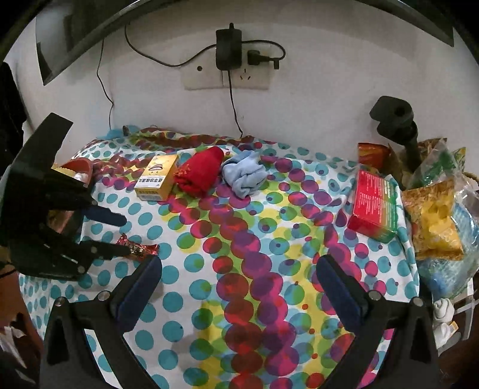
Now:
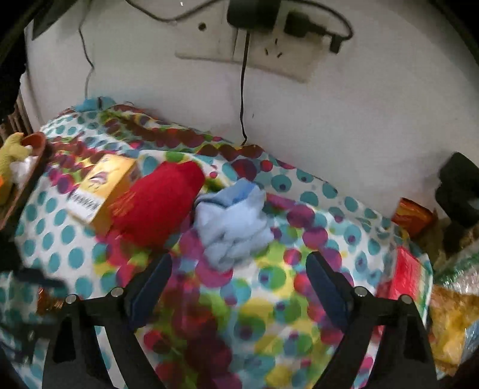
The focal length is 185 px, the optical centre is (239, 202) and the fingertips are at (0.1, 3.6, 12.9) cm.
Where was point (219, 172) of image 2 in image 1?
[231, 151]
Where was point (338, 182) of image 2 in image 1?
[308, 145]
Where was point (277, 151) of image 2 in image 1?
[262, 135]
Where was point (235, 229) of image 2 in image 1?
[246, 168]
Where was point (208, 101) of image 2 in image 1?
[212, 115]
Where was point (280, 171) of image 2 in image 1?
[267, 146]
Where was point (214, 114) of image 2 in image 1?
[217, 122]
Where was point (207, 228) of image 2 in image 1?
[231, 173]
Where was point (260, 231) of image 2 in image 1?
[260, 169]
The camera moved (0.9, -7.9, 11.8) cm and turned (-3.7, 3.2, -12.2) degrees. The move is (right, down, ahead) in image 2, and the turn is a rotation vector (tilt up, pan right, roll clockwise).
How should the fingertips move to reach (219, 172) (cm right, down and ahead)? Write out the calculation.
In image 1: (231, 151)
Lens distortion: small
Corrected for the turn = (231, 151) rotated by (3.7, -3.2, 12.2) degrees = (233, 136)
Shift in y = 136 - 172 = -36 px
Pixels from centre = 136 - 202 = -66 px
Depth = (focal length · move down - pixels from centre · move ahead) / shift = (185 · (-7.9) - (-66) · 11.8) / (-36) = (-1461.5 - (-778.8)) / (-36) = -682.7 / (-36) = 19.0 cm
Right of the camera = (x - centre x) · depth / focal length = (219 - 239) · 19.0 / 185 = -2.1 cm
Down from the camera = (y - centre y) · depth / focal length = (172 - 202) · 19.0 / 185 = -3.1 cm
From the fingertips = (right, down, depth) - fingertips = (-2.1, -3.1, 19.0) - (0.1, 3.6, 12.9) = (-2.2, -6.7, 6.1) cm
Is that point where the fingertips would close? no
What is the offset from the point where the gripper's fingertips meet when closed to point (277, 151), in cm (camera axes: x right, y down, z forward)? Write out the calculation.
In image 1: (262, 135)
Lens distortion: too large to triangulate
Depth by eye ≈ 23.1 cm
Right of the camera ≈ 4.9 cm
Down from the camera ≈ -6.6 cm
From the fingertips = (right, down, depth) - fingertips = (4.9, -6.6, 23.1) - (0.1, 3.6, 12.9) = (4.8, -10.2, 10.2) cm
Is that point where the fingertips would close? no
